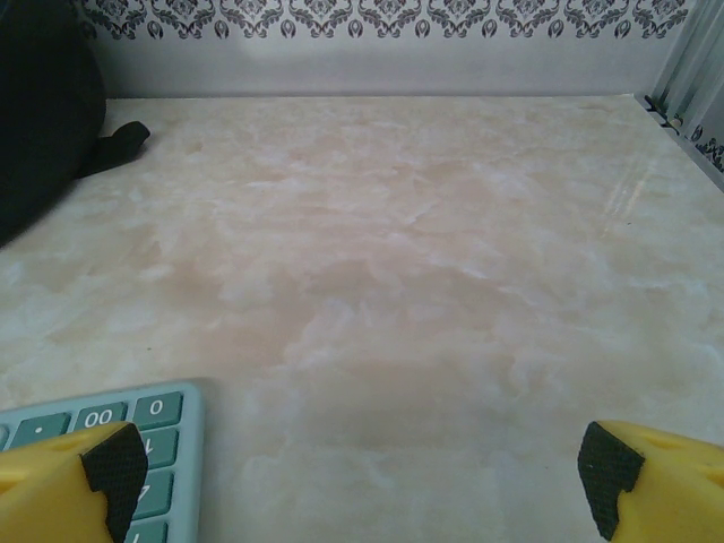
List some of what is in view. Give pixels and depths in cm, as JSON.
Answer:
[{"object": "calculator", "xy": [158, 446], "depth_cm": 16.1}]

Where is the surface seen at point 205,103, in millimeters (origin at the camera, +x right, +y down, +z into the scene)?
(-136, -150, 385)

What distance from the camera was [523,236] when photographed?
0.27m

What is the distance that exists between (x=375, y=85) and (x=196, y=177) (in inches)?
8.26

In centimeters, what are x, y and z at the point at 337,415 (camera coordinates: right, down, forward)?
(-1.0, 5.9, 18.9)

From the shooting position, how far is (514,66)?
41.6 cm

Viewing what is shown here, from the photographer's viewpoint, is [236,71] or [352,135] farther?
[236,71]

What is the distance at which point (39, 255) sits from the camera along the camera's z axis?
25.6 centimetres

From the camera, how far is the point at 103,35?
39.5 cm

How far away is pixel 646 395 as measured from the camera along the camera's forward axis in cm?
19.5

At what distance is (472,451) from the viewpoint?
178 mm

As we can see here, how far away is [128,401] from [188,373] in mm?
29

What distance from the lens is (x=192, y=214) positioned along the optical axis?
0.28 metres

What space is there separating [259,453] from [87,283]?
14.2 cm

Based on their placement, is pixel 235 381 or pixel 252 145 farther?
pixel 252 145

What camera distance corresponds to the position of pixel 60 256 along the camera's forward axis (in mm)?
255

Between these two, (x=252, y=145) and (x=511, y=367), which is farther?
(x=252, y=145)

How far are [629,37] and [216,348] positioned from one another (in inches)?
17.37
